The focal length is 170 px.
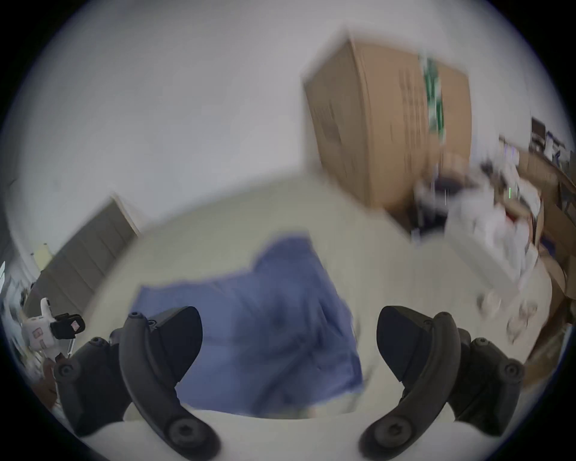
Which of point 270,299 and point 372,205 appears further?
point 372,205

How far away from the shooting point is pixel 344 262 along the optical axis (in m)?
0.381

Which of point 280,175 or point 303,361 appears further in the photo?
point 280,175

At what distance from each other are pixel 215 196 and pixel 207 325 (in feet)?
2.890

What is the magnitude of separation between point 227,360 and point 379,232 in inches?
18.61

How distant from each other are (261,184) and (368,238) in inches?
29.08

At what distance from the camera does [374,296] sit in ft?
0.956

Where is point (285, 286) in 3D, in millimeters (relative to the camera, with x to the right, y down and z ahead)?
(-6, 118, 345)

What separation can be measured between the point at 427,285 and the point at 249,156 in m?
0.997

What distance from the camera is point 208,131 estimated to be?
80.0cm

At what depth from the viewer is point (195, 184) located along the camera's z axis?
96.4 centimetres

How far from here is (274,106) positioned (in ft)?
2.538

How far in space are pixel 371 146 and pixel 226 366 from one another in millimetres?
598

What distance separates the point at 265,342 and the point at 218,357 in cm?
10.1

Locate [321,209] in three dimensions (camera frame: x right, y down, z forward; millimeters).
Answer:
(118, -76, 595)

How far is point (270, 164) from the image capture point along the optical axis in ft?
3.166

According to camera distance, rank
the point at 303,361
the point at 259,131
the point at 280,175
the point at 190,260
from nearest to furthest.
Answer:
1. the point at 303,361
2. the point at 190,260
3. the point at 259,131
4. the point at 280,175

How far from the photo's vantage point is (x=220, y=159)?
0.907 m

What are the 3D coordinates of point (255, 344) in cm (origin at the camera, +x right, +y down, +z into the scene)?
(-5.9, 21.1, 26.6)

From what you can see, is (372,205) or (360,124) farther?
(372,205)

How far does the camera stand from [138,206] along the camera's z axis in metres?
0.969

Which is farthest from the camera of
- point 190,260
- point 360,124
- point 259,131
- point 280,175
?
point 280,175

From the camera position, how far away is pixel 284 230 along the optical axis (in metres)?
0.541
